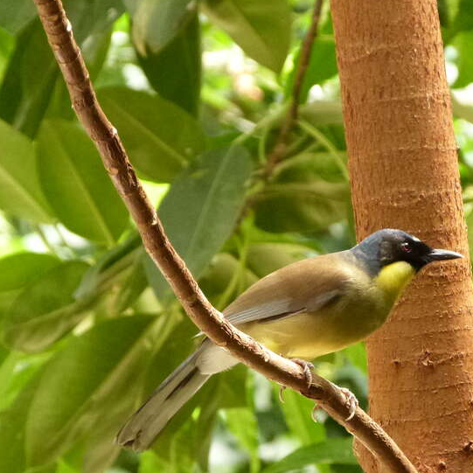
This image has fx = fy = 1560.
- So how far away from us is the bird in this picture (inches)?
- about 35.8 inches
